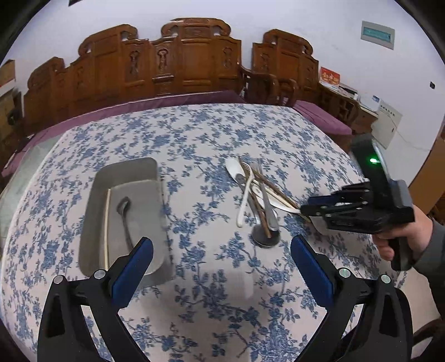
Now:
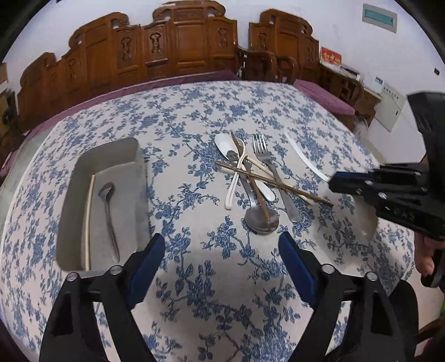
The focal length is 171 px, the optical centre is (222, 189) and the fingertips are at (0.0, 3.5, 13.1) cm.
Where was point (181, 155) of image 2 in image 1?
[194, 176]
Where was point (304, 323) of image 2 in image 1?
[306, 323]
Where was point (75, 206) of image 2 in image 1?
[94, 218]
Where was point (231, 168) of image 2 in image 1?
[239, 190]
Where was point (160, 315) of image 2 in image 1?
[178, 317]
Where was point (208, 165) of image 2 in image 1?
[218, 187]
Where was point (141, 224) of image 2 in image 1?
[159, 237]
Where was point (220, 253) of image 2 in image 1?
[230, 263]
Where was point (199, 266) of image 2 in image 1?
[213, 274]
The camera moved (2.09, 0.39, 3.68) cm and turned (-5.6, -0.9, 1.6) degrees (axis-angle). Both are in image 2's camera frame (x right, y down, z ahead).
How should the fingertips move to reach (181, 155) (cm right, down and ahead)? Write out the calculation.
Match in image 1: (194, 176)
Lens distortion: small
Without the rotation = (194, 176) rotated by (5.6, 0.9, -1.6) degrees = (196, 160)
Shift in x = 196 - 181 = 15 px
Pixels from centre = 196 - 222 = -26 px
Depth = (focal length × move right - pixels from centre × move ahead) / shift = (171 × 2.09 - (-26) × 3.68) / 15 = (357.39 - (-95.68)) / 15 = 453.07 / 15 = 30.2 cm
Right of the camera ≈ -7.4 cm
Down from the camera ≈ -6.1 cm
Offset = (right, down, depth) - fingertips = (-7.4, -6.1, 30.2) - (0.0, 3.5, 13.1) = (-7.4, -9.6, 17.1) cm
Between the fingers? no
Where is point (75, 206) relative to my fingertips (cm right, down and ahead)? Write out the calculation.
Match in image 1: (94, 218)
Lens distortion: too large to triangulate
Depth ≈ 18.5 cm
Right of the camera ≈ -22.0 cm
Down from the camera ≈ 2.6 cm
Offset = (right, down, depth) - fingertips = (-22.0, 2.6, 18.5) - (0.0, 3.5, 13.1) = (-22.0, -0.9, 5.4) cm
Between the fingers? no
